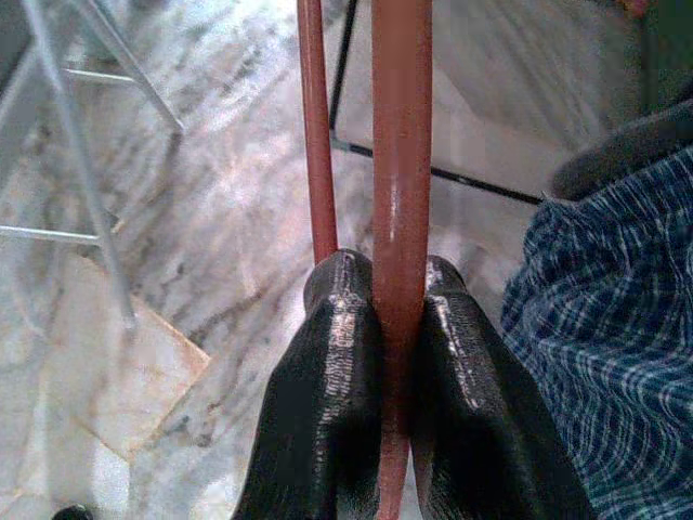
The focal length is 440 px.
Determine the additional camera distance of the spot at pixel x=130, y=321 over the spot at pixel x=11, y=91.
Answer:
0.314 m
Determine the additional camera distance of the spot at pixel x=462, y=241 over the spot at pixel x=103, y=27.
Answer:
0.296 m
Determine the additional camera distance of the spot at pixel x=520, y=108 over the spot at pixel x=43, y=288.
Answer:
0.208 m
